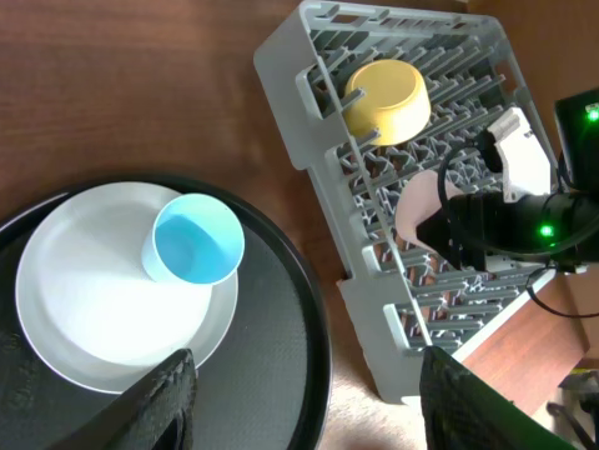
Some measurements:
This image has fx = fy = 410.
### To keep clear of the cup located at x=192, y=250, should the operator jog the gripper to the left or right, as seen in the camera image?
right

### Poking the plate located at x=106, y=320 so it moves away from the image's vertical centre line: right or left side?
right

